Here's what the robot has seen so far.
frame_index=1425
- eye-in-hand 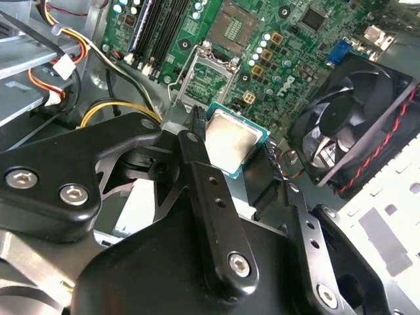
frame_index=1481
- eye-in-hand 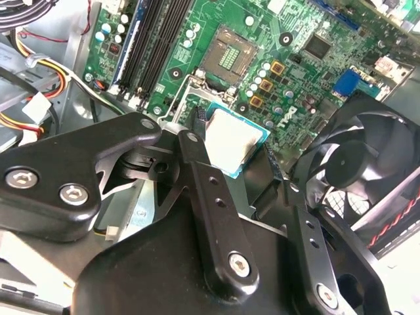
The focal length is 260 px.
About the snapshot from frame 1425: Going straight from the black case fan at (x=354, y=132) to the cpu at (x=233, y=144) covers 106 mm.
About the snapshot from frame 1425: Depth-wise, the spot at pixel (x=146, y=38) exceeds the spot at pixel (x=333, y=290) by 198 mm.
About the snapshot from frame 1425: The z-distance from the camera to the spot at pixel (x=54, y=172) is 67 mm.
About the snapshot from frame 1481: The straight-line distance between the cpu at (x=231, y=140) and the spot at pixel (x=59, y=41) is 211 mm.
